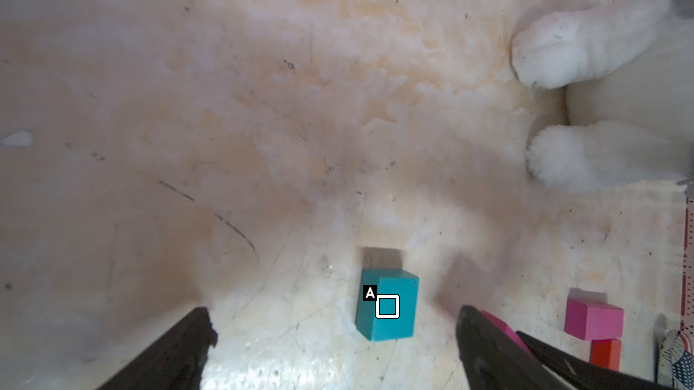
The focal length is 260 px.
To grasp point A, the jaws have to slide right.
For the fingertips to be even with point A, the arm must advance 3 cm.
